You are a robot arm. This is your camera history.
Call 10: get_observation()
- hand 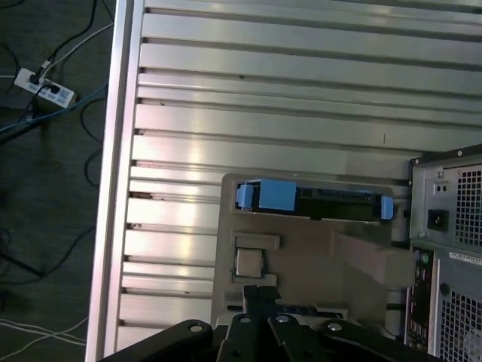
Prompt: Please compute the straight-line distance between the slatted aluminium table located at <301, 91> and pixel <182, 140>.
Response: 168 mm.

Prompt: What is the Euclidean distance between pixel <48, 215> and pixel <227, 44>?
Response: 1140 mm.

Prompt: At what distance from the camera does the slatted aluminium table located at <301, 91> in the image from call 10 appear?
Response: 389 mm.

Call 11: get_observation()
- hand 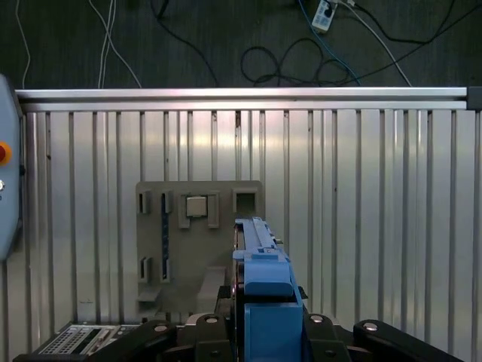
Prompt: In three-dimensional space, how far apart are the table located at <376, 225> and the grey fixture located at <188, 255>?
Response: 318 mm.

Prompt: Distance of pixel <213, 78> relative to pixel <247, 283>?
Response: 1321 mm.

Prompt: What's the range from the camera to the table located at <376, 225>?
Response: 499 mm.

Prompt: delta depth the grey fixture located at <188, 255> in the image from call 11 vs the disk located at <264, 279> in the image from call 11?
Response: 379 mm.

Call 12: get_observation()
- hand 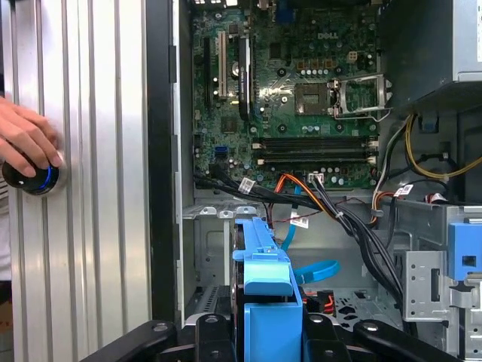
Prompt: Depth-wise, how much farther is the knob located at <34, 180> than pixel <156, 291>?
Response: 144 mm.

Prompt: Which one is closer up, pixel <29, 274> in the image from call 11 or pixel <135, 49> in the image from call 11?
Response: Pixel <29, 274> in the image from call 11.

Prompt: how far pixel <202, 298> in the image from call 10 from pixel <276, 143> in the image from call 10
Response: 218 mm.

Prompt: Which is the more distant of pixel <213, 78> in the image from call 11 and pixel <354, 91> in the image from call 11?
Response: Pixel <213, 78> in the image from call 11.

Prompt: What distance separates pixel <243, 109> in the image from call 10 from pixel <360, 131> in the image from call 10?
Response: 156 mm.

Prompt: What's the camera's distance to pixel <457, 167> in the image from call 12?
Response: 394 mm.

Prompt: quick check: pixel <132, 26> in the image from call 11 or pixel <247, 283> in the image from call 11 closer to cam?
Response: Pixel <247, 283> in the image from call 11.

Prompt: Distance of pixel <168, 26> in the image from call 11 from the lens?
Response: 1326 mm.

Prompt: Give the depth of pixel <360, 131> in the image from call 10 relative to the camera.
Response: 387 mm.

